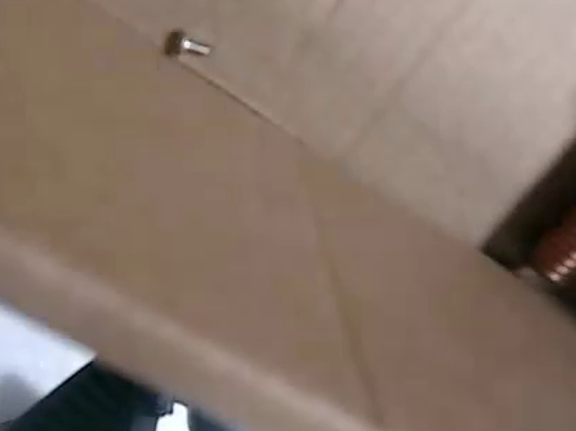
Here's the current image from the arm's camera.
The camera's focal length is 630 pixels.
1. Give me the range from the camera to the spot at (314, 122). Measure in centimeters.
9.4 centimeters
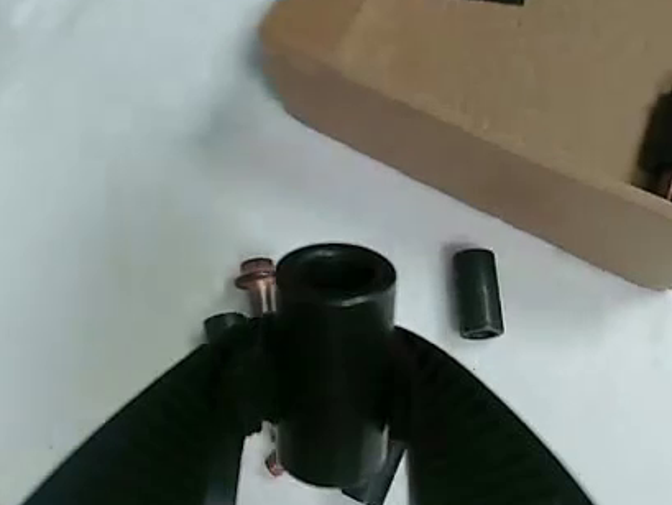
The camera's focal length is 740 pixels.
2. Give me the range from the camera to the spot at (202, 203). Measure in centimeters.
33.7 centimeters
